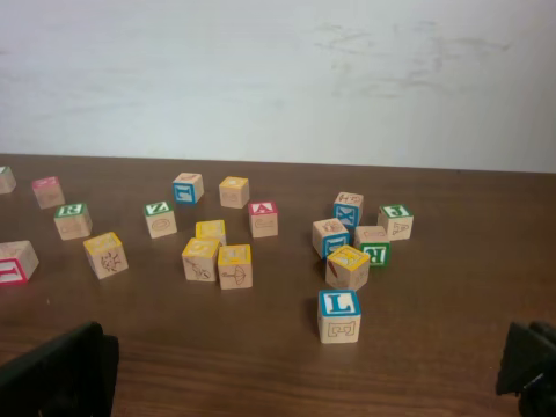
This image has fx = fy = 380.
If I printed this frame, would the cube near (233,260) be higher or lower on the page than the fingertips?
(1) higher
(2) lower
(1) higher
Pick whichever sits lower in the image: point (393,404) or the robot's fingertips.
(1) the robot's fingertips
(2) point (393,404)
(2) point (393,404)
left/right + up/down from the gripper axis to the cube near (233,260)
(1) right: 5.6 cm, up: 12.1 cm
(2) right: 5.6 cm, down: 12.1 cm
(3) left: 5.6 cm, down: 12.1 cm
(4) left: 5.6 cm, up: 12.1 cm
(3) left: 5.6 cm, down: 12.1 cm
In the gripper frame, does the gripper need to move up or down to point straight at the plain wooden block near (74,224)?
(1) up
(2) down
(2) down
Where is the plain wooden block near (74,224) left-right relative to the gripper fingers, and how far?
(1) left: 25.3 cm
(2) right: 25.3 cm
(1) left: 25.3 cm
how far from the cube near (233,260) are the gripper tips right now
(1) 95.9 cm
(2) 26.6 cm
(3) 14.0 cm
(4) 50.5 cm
(2) 26.6 cm
